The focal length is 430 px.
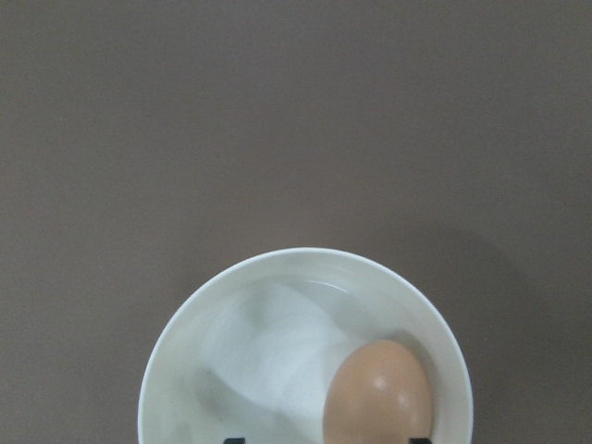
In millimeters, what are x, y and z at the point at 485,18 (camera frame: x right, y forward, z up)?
(91, 206, 99)

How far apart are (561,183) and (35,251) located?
0.246 m

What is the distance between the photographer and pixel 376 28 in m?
0.204

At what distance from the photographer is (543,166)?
8.02 inches

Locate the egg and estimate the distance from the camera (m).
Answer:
(379, 390), 0.162 m

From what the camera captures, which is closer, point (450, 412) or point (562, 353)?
point (450, 412)

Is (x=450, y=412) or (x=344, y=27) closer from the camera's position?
(x=450, y=412)

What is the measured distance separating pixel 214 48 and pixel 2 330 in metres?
0.161

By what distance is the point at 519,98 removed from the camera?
20.5cm

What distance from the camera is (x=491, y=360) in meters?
0.199

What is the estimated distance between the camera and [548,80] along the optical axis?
0.206 metres

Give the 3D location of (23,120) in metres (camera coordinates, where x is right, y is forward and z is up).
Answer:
(-0.126, 0.198, 0.048)

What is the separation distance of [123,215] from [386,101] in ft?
0.437

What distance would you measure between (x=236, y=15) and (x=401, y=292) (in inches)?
5.81

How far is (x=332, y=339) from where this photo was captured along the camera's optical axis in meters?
0.190

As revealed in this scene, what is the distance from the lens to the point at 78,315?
0.195 m

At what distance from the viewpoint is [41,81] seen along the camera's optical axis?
19.9 cm
